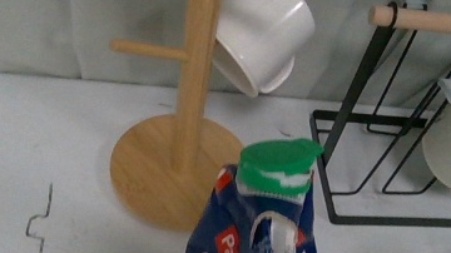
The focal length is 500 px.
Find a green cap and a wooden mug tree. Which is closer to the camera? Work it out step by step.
Green cap: pixel (273, 165), depth ≈ 19.8 cm
Wooden mug tree: pixel (167, 159), depth ≈ 44.4 cm
Comparison: 19.8 < 44.4
Answer: green cap
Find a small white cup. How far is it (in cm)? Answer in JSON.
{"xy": [264, 15], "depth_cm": 34.5}
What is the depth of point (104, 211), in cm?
42.2
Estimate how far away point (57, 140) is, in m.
0.46
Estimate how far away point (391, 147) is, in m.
0.50
